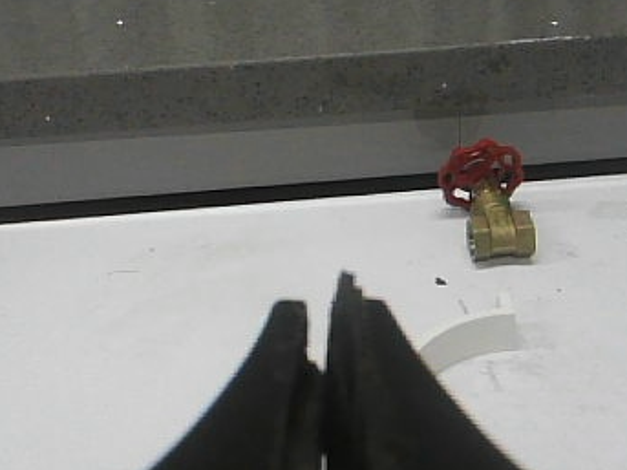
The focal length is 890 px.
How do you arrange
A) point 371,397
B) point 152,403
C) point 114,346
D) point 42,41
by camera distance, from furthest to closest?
point 42,41 → point 114,346 → point 152,403 → point 371,397

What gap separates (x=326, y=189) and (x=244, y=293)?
129 millimetres

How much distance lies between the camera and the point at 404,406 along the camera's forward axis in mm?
91

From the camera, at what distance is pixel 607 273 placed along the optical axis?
0.479 metres

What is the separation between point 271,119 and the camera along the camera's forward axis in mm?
565

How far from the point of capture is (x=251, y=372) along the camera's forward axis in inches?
4.09

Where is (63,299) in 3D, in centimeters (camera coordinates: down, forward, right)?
(3.4, 49.6, -13.6)

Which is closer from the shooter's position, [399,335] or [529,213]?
[399,335]

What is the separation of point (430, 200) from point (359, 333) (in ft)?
1.531

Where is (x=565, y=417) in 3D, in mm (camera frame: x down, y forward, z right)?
(76, 384, 106)

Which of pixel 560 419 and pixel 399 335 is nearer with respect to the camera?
pixel 399 335

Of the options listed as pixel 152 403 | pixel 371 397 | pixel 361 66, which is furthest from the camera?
pixel 361 66

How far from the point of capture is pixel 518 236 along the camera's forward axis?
486 mm

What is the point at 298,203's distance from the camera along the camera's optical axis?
57.8 cm

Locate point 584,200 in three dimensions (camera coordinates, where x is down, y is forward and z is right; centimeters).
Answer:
(-2.2, 55.5, 16.8)

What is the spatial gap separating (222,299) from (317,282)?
2.05 inches

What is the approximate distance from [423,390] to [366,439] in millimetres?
12

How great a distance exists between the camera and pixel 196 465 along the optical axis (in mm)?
82

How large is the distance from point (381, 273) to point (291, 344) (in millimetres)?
387

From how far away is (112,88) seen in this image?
551 mm

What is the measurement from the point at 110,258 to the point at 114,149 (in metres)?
0.081

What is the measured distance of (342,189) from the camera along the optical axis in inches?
23.34
